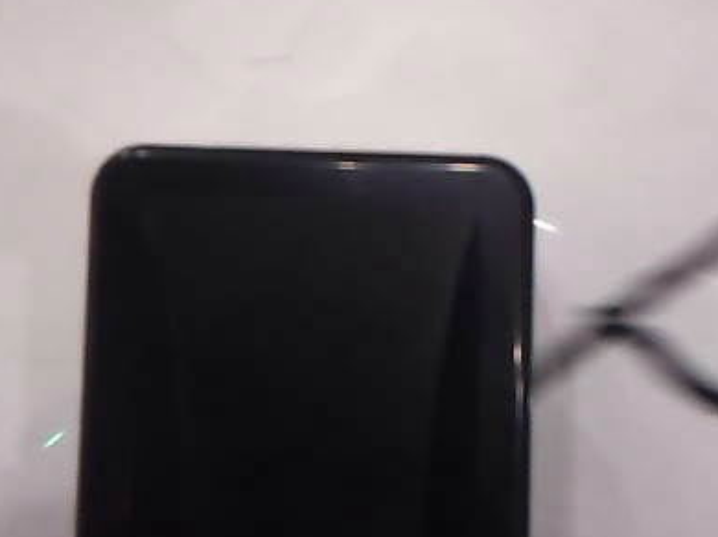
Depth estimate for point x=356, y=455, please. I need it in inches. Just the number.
4

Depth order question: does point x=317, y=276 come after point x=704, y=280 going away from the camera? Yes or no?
no

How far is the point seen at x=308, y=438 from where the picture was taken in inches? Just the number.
4

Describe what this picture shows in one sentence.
A glossy black rectangular object with rounded corners lies against a pale surface, with dark cables crossing at the right.

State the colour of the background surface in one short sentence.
The surface is off-white.

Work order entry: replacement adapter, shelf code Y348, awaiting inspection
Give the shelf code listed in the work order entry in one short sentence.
The shelf code is Y348.

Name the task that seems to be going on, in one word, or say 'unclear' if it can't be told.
Unclear

